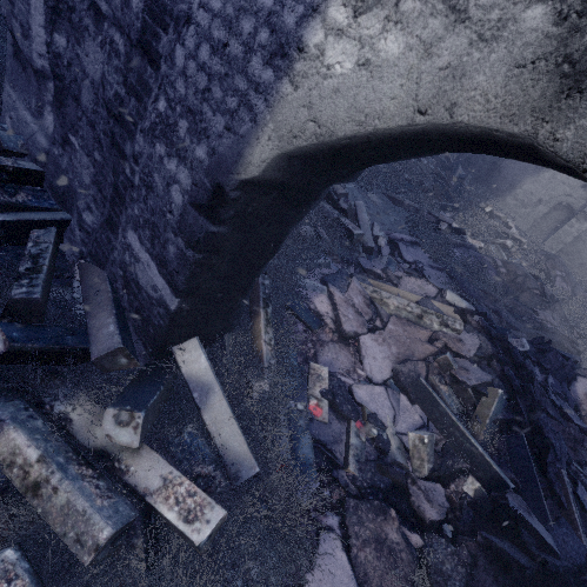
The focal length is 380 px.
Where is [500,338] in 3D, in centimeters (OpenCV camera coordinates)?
(322, 69, 573)

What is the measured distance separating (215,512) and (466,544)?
7.87 feet

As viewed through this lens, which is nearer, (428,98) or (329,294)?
(428,98)

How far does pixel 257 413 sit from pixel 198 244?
69.3 inches

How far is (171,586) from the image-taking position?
203 centimetres

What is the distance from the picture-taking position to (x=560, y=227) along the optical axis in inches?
605

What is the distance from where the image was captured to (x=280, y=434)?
297 cm

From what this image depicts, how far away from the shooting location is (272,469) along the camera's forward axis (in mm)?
2741

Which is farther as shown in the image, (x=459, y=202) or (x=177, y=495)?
(x=459, y=202)

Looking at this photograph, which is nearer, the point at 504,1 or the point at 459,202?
the point at 504,1

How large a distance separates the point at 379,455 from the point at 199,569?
85.1 inches

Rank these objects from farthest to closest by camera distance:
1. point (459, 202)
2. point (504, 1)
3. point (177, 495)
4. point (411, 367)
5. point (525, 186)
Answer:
point (525, 186) → point (459, 202) → point (411, 367) → point (177, 495) → point (504, 1)

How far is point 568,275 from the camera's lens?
484 inches

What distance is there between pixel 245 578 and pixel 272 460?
0.73m

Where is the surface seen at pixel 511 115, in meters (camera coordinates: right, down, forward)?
(0.65, -0.53, 1.10)

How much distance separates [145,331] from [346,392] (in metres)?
2.20

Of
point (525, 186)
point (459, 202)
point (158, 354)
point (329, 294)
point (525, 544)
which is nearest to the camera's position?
point (158, 354)

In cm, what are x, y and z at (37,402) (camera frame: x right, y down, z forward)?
(-162, 69, 244)

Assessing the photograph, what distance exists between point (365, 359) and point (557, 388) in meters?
3.72

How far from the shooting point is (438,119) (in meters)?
1.24

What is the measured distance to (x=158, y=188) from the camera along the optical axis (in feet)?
7.83

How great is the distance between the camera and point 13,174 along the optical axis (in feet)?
11.0

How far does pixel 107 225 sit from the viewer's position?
3042 mm
